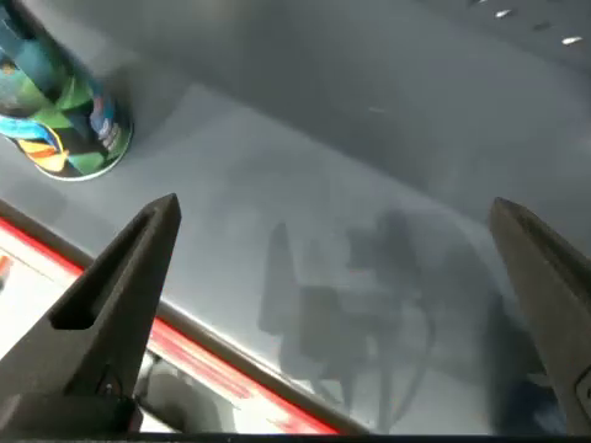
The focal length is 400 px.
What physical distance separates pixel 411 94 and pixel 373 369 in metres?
0.19

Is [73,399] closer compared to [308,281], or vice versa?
[73,399]

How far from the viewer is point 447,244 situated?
25.5 centimetres

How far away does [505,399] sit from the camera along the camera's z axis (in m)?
0.22

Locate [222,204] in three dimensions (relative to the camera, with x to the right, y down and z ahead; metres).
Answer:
(-0.048, -0.011, 0.267)

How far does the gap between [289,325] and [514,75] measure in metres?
0.24

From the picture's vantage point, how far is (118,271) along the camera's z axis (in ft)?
0.31

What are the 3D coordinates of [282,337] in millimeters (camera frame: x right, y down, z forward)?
(-7, 68, 237)

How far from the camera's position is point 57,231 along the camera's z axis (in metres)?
0.26

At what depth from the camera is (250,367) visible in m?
0.23

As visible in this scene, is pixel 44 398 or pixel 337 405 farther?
pixel 337 405

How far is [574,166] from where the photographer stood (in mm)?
269

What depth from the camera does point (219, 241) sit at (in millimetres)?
258

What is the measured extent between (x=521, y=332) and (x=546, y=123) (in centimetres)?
15.0

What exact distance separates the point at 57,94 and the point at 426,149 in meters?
0.23

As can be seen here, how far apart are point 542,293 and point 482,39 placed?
0.27 m

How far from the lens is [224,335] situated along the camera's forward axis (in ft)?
0.78

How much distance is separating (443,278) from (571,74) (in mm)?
189

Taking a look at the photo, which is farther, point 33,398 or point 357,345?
point 357,345

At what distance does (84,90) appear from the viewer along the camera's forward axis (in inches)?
9.47

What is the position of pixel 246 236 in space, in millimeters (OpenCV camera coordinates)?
(-31, 10, 259)
